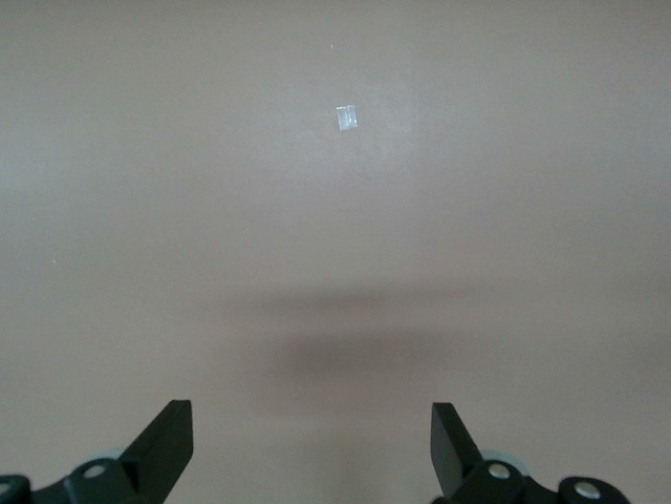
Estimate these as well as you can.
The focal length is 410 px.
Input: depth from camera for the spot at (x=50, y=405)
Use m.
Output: 0.64 m
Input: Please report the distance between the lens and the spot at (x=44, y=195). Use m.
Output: 0.58 m
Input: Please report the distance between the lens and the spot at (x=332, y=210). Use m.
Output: 0.56 m
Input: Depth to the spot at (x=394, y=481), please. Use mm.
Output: 632 mm
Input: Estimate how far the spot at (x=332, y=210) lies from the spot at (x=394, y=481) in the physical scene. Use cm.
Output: 43 cm
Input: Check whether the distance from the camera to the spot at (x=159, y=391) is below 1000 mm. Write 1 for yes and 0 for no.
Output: 1
